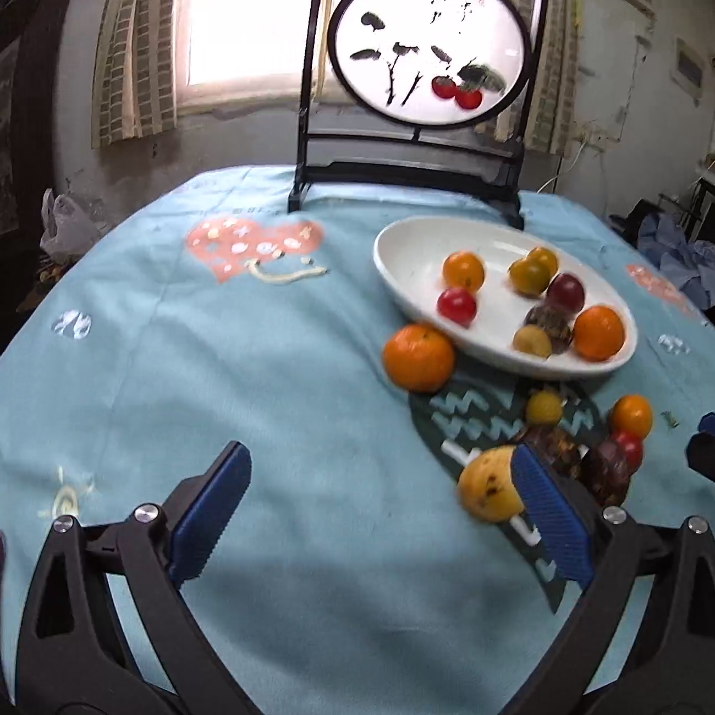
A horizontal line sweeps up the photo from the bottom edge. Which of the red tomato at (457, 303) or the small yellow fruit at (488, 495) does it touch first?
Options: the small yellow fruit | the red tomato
the small yellow fruit

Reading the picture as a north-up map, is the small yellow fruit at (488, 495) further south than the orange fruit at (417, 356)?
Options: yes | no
yes

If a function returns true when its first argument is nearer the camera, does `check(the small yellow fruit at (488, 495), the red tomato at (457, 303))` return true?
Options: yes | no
yes

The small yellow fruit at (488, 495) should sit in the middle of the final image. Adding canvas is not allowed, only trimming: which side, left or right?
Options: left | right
left

